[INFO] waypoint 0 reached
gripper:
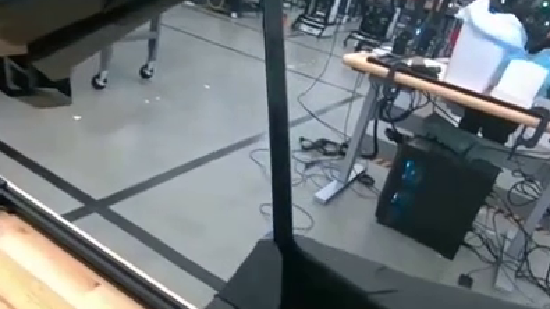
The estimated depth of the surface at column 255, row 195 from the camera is 2.53 m.
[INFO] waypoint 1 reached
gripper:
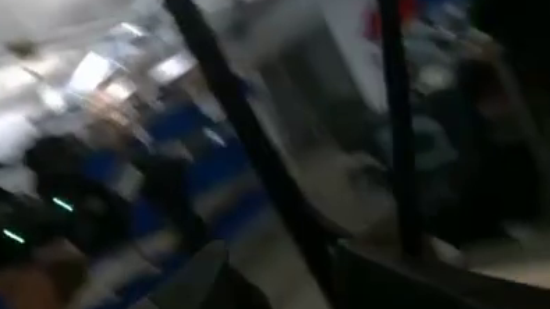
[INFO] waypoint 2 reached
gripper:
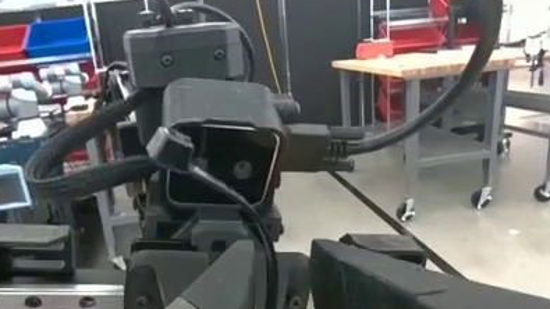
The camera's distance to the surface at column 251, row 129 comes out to 0.18 m.
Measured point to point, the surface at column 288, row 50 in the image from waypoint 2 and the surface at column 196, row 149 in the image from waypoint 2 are 4.67 m apart.
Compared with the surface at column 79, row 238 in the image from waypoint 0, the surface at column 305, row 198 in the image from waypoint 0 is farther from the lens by 2.09 m.
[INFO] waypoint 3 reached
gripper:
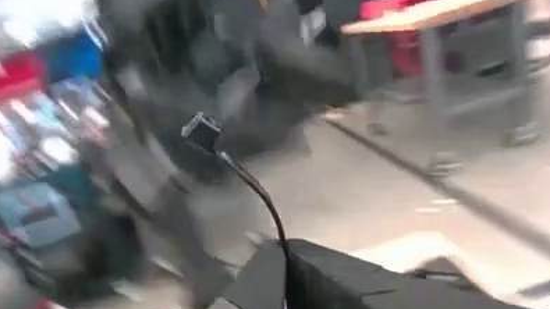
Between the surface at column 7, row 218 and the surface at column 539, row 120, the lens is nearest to the surface at column 7, row 218.
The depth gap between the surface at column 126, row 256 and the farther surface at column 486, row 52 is 0.83 m.
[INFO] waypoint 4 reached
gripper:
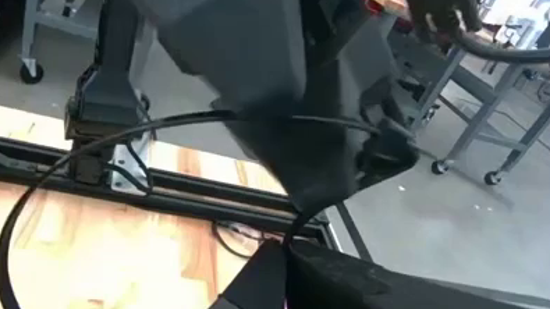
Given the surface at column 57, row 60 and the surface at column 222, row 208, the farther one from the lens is the surface at column 57, row 60.
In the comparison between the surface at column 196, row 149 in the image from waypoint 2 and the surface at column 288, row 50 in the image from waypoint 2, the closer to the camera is the surface at column 196, row 149 in the image from waypoint 2.
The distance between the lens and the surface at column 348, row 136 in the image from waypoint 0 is 3.73 m.
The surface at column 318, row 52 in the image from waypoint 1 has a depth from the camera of 3.95 m.
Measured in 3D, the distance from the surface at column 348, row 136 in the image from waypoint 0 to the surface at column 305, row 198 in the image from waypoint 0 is 1.23 m.
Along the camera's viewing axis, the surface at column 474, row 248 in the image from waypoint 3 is 2.20 m out.
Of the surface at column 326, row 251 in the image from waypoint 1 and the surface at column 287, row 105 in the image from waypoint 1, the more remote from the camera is the surface at column 287, row 105 in the image from waypoint 1.
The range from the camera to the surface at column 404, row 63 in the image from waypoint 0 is 2.40 m.
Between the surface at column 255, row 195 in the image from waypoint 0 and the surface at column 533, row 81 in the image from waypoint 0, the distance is 1.57 m.
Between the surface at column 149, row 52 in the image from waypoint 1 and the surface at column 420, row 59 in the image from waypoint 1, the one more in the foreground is the surface at column 420, row 59 in the image from waypoint 1.
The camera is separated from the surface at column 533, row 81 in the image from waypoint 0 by 2.46 m.
